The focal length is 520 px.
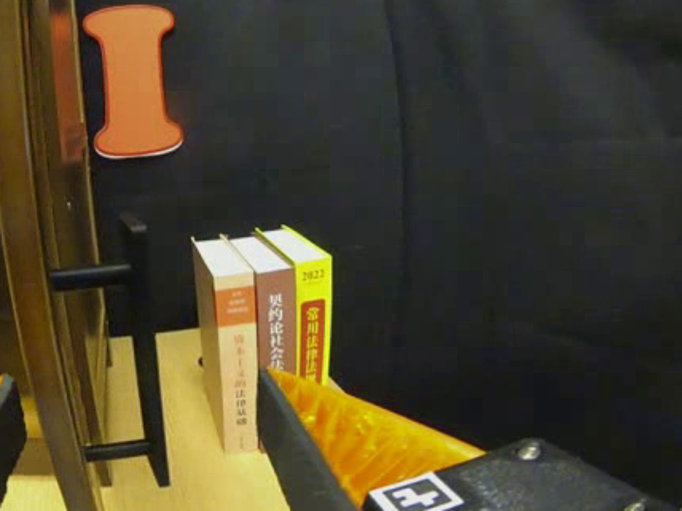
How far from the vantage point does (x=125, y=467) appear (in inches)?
22.11

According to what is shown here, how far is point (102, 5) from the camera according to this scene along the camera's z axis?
768 mm

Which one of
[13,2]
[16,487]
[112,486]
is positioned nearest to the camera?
[13,2]

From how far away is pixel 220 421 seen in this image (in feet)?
1.983

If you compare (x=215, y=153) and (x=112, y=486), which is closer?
(x=112, y=486)

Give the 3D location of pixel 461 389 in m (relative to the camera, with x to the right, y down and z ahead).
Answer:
(0.289, 0.338, 1.093)

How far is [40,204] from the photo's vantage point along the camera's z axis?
0.408 ft

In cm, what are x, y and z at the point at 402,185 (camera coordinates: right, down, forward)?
(13.7, -16.3, 110.7)

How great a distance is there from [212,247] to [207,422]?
0.966 feet

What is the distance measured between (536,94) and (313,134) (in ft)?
1.501

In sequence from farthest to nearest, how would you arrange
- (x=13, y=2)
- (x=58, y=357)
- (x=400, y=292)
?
(x=400, y=292), (x=58, y=357), (x=13, y=2)

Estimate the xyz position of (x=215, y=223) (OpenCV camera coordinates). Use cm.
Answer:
(-24.9, -7.2, 99.4)

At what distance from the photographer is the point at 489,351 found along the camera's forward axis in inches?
40.35

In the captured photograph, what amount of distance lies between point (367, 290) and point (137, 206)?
53.8 centimetres

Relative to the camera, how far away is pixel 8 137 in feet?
0.365

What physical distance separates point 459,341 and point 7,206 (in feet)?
3.474

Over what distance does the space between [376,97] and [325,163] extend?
0.627ft

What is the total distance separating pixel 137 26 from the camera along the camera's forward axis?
810 mm

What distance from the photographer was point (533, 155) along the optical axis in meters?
0.872

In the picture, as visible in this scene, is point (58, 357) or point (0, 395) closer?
point (0, 395)

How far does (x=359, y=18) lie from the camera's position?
3.203ft

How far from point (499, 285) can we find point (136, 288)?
0.905 metres

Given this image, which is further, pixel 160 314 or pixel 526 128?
pixel 160 314
